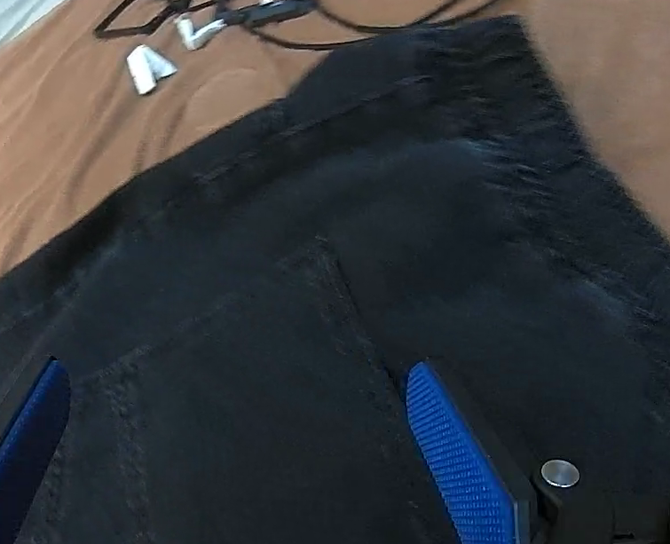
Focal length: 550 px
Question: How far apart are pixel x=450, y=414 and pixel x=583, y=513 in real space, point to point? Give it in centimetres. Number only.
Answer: 3.4

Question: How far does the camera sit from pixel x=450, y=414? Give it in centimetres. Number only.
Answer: 10.2

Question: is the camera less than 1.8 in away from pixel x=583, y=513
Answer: no

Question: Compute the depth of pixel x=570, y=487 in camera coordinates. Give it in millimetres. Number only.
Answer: 80

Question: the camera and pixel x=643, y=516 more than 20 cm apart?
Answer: no

